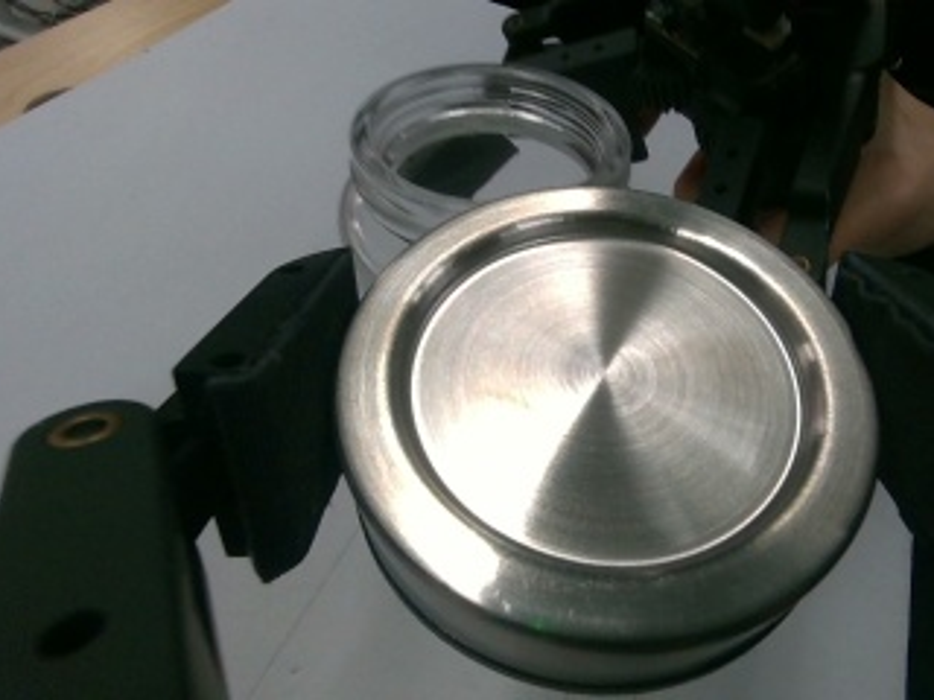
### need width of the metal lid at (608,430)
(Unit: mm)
67mm

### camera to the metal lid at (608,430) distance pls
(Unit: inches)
3.1in

